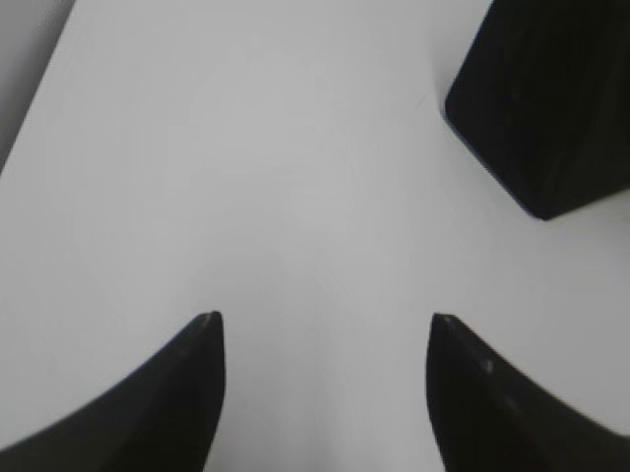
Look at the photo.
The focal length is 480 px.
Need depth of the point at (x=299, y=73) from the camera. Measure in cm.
54.0 cm
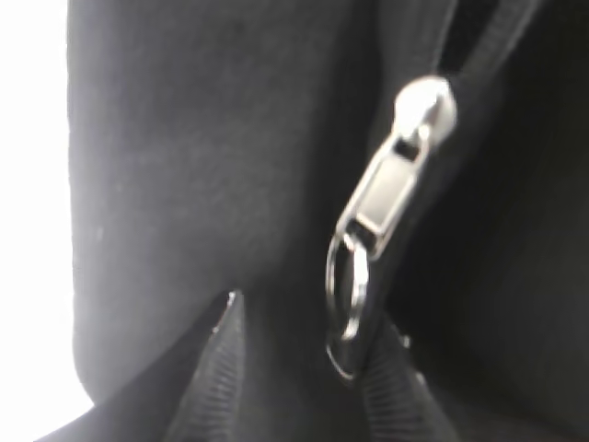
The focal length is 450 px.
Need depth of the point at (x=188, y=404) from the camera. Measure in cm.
7.2 cm
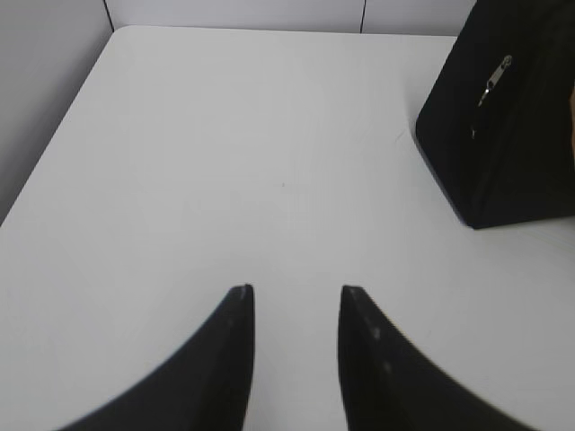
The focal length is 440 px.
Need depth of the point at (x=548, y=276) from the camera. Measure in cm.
39.6 cm
